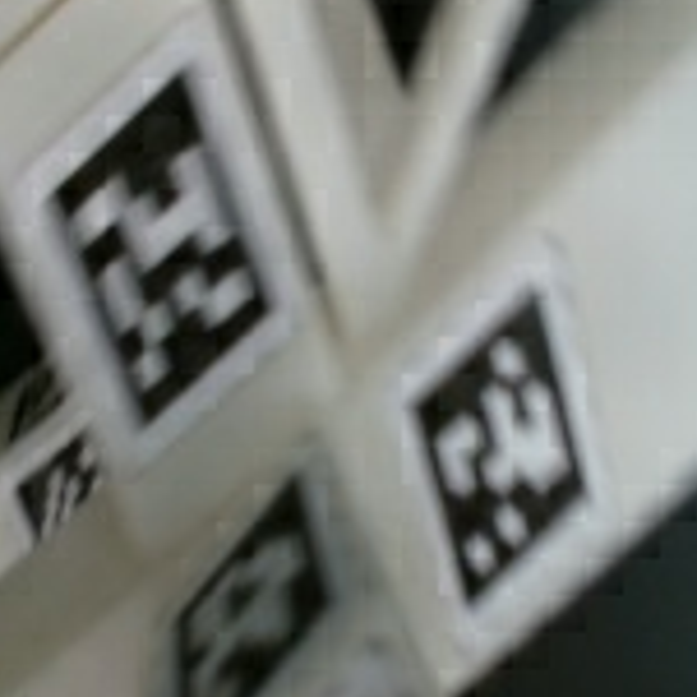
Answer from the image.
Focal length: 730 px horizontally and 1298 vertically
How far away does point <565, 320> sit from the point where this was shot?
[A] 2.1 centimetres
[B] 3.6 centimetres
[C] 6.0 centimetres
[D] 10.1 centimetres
D
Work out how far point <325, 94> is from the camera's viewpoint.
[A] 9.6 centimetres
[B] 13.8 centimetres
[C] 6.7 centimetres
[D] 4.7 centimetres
A
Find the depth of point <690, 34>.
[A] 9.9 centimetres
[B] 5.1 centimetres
A
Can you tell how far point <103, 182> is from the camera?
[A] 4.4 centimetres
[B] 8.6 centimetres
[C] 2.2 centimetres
B
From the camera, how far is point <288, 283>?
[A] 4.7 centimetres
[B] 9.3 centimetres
B
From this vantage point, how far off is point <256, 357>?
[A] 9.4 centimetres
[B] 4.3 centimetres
A
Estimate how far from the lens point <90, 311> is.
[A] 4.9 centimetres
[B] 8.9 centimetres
B
